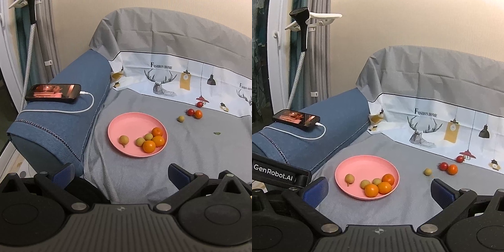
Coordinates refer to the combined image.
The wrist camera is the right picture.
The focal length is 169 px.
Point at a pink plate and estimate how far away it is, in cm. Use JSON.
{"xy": [359, 163], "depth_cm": 57.0}
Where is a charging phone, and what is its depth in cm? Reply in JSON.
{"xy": [295, 119], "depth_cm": 47.4}
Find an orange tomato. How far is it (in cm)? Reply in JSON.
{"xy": [452, 169], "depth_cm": 55.3}
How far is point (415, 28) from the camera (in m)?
0.794
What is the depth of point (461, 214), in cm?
6.6
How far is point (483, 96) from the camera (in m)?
0.684
